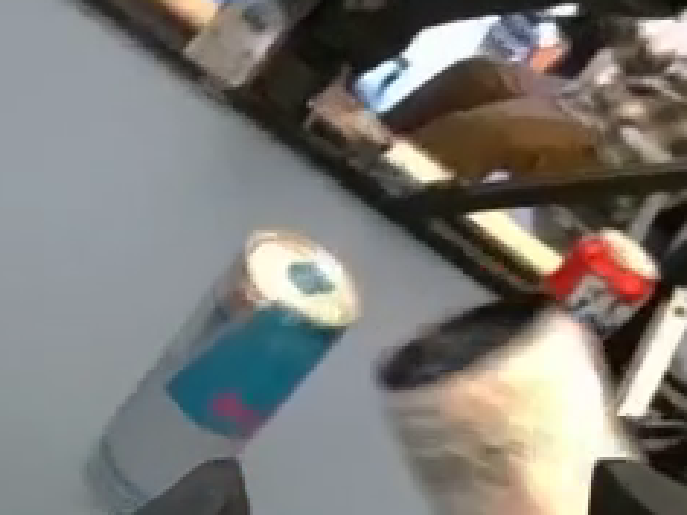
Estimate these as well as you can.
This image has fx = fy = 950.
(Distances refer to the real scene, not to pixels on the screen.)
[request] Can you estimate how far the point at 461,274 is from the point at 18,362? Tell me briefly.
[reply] Estimated: 51.2 centimeters.
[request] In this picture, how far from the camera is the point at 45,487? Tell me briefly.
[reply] Roughly 39.7 centimeters.
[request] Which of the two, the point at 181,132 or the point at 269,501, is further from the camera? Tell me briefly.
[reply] I think the point at 181,132.
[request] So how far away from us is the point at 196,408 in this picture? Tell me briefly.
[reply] Close to 38.6 centimeters.
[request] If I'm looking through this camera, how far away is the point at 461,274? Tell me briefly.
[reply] I'd estimate 88.2 centimeters.
